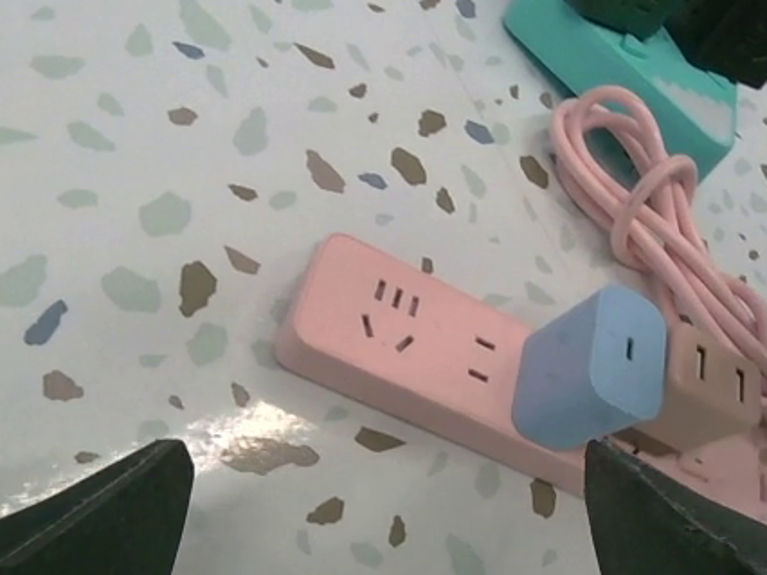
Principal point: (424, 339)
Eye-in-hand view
Operator: Tell me the x, y and z of the pink power strip as seen from the camera, in meters, with x forward, y left, z up.
Robot: (0.224, 0.014, 0.002)
Operator: Relative to the point where the closed fingertips meet, find the position of the plug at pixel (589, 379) along the camera axes x forward, y left, z up. Give the answer in meters.
Robot: (0.055, -0.056, 0.013)
